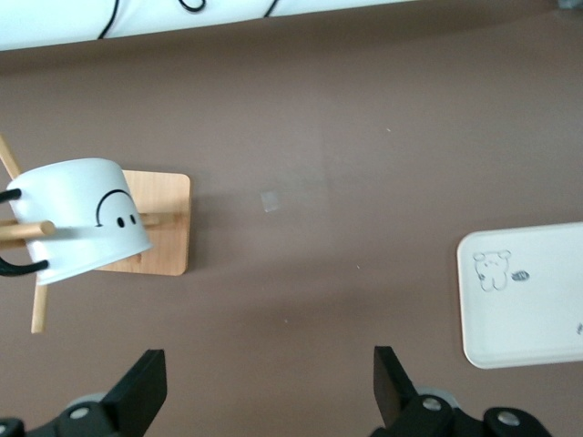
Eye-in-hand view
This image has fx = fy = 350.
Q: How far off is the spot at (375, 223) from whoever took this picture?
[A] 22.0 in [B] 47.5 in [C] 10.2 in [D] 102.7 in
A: A
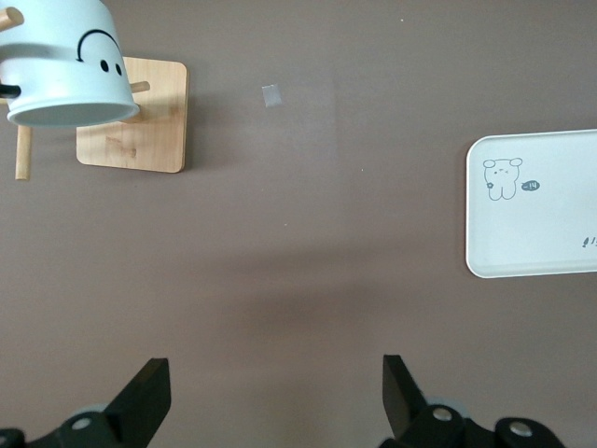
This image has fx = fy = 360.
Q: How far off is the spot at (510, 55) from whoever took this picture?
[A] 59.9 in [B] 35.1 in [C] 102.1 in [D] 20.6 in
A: D
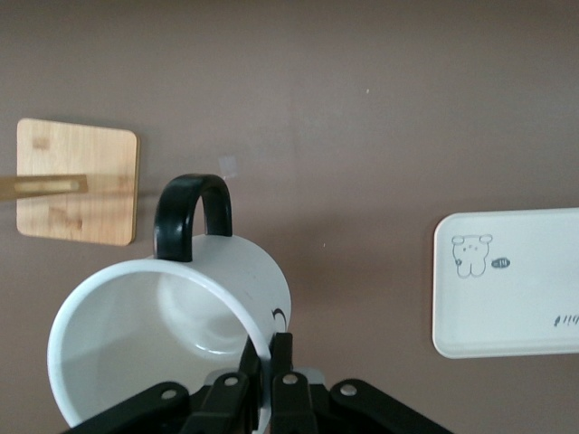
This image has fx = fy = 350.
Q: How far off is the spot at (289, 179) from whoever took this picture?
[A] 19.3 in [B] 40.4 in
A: A
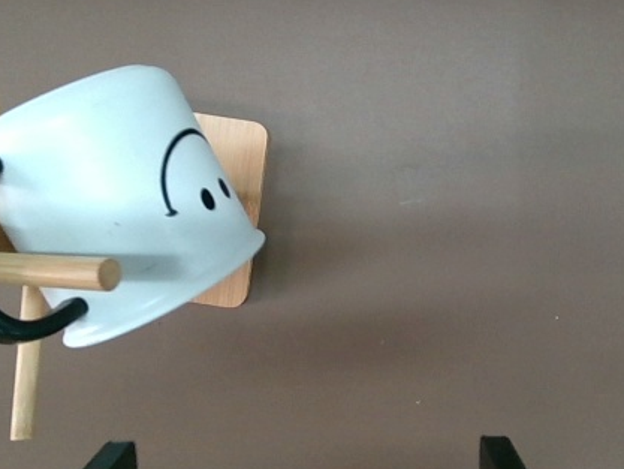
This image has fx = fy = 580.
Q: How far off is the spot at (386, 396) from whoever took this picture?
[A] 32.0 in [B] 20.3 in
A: B
